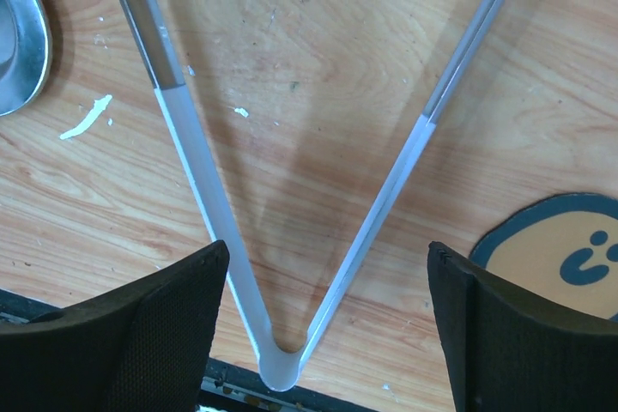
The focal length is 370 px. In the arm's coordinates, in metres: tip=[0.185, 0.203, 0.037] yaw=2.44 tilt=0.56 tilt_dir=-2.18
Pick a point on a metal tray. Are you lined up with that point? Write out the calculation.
Metal tray: at (16, 33)
Going straight down, the gripper lands at: (334, 228)
Gap right in the image ≈ -0.127 m
Gap up in the image ≈ 0.085 m
Image right, in the arm's axes = (cos(yaw), sin(yaw)) = (cos(2.44), sin(2.44)) = (-0.764, 0.645)
Image up, in the arm's axes = (-sin(yaw), cos(yaw)) = (-0.645, -0.764)
Move = gap right × image right + gap up × image up = -0.127 × (-0.764, 0.645) + 0.085 × (-0.645, -0.764) = (0.042, -0.147) m
New position = tip + move = (0.185, 0.203) + (0.042, -0.147) = (0.227, 0.056) m
Distance to move = √(0.042² + (-0.147)²) = 0.153 m
Lined up (within 0.02 m)? 0.153 ≥ 0.02, so no
